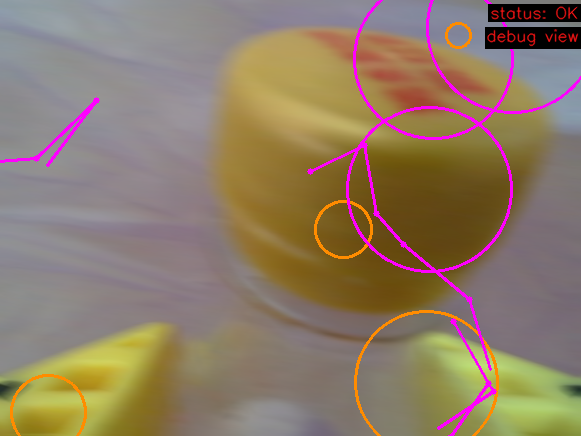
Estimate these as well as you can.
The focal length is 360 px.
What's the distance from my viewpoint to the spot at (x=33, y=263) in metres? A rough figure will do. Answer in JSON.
{"result_m": 0.14}
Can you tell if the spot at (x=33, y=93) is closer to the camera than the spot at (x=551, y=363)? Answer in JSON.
{"result": true}
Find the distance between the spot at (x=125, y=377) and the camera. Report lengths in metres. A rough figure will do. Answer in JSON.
{"result_m": 0.07}
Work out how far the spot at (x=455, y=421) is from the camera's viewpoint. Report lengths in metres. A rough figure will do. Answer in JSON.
{"result_m": 0.06}
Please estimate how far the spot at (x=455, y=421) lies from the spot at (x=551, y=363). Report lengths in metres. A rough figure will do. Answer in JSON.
{"result_m": 0.13}
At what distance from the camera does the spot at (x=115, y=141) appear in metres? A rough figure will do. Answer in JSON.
{"result_m": 0.12}
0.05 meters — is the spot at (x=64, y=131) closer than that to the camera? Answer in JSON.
{"result": false}
